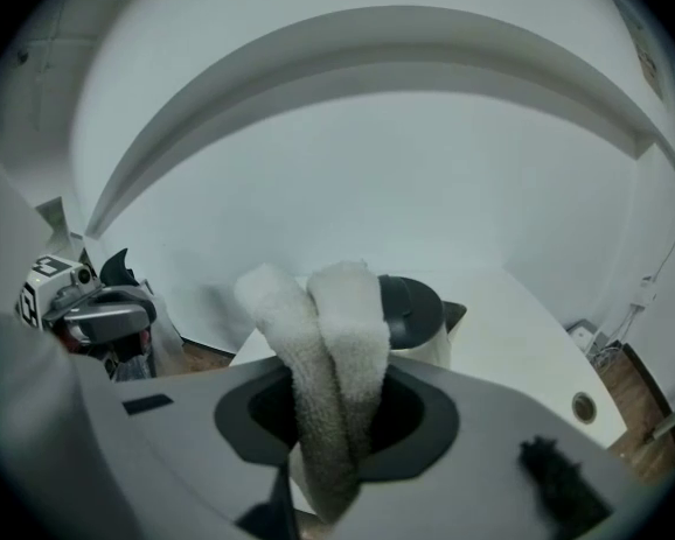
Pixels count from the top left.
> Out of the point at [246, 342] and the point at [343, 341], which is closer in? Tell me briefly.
It's the point at [343, 341].
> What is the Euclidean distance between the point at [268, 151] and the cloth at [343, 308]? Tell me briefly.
approx 590 mm
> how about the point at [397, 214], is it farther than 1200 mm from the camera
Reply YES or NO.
NO
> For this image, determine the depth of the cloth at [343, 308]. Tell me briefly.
75 mm.
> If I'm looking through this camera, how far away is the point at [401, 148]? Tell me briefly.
Around 394 mm.
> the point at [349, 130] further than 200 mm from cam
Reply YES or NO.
YES
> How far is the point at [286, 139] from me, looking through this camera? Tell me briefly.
Somewhere near 436 mm.
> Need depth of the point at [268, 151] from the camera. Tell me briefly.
I'd say 462 mm.
